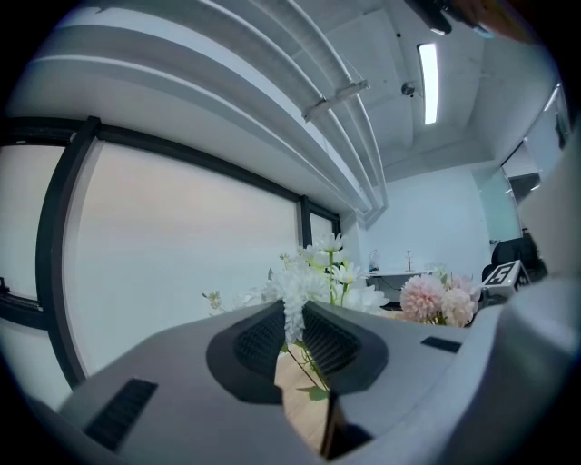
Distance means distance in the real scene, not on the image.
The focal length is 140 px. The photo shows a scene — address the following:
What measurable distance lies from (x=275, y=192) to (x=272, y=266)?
2.044 feet

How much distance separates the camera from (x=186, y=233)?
2.052ft

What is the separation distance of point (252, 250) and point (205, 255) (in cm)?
32.3

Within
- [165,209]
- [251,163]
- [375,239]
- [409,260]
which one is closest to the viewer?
[165,209]

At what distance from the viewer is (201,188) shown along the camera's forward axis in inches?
28.11

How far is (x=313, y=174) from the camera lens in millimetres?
1025

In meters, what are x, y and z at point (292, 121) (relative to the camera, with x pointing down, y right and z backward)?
(-0.731, 0.018, -0.750)

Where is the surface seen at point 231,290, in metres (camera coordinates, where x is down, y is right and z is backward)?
(0.349, -0.359, -0.762)

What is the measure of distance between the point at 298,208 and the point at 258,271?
0.75m

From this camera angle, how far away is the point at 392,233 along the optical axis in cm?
223.5

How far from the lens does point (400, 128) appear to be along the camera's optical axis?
1705mm

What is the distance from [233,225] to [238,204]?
0.505 ft

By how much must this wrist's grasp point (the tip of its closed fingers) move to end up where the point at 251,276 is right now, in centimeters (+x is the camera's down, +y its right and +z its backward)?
(24.3, -27.2, -77.7)

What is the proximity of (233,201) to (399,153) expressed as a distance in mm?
3343

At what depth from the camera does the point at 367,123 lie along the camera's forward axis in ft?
2.35

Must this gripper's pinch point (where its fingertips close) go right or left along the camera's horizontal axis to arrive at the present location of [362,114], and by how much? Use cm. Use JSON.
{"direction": "right", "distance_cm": 45.9}

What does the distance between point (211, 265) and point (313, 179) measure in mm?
973

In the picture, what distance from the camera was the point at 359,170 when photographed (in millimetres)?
1262

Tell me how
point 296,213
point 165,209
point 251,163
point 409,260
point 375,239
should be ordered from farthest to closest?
point 375,239 > point 409,260 > point 296,213 > point 251,163 > point 165,209

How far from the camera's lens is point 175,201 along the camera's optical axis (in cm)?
59.5

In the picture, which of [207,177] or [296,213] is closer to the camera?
[207,177]

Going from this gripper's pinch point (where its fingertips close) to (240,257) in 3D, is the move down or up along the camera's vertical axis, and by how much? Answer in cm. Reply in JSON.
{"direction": "down", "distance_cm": 10.6}

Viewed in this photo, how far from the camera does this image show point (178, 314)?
20.15 inches

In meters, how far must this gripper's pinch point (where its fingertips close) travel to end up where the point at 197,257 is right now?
0.75

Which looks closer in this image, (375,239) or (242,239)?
(242,239)

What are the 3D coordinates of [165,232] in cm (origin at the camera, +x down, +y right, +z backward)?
(0.0, -61.8, -54.4)

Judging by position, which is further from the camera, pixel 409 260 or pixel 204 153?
pixel 409 260
